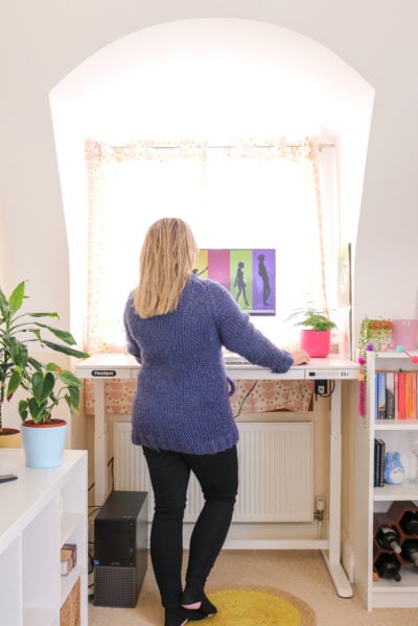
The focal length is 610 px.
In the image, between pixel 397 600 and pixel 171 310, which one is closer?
pixel 171 310

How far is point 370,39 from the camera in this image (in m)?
2.21

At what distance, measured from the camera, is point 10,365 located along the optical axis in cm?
194

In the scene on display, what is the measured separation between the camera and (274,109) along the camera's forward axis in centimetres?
288

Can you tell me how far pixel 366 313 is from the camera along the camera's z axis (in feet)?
8.94

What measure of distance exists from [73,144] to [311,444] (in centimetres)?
186

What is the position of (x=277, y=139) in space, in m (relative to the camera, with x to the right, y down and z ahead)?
(0.34, -0.88, 3.05)

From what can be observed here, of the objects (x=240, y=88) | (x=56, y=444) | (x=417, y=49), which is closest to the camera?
(x=56, y=444)

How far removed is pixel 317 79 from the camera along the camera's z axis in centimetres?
254

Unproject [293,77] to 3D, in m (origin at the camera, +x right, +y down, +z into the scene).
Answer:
(0.36, -1.00, 2.57)

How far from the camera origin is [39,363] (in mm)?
1938

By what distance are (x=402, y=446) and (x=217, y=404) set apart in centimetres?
107

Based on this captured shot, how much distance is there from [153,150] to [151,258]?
111 cm

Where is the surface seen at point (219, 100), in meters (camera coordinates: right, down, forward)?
(0.05, -0.99, 2.82)

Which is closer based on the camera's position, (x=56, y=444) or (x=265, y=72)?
(x=56, y=444)

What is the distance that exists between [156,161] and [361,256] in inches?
44.6

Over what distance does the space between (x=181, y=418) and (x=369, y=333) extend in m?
0.95

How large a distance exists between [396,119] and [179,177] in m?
1.14

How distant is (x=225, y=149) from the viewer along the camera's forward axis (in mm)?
3031

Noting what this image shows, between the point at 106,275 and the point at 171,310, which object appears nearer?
the point at 171,310

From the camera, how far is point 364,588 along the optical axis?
2.51 metres

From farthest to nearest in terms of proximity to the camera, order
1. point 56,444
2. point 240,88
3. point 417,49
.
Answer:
point 240,88
point 417,49
point 56,444

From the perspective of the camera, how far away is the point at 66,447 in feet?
9.25
